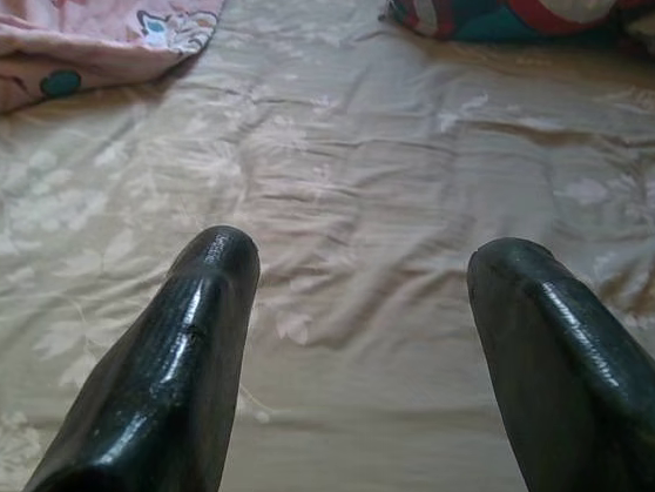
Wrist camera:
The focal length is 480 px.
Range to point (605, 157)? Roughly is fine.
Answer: 70 centimeters.
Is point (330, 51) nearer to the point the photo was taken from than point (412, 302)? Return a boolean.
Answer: False
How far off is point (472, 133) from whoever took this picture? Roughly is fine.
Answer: 70 centimeters.
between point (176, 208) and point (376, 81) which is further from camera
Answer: Point (376, 81).
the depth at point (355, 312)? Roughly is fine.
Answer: 46 centimeters.
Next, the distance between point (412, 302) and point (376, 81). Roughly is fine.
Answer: 44 centimeters.
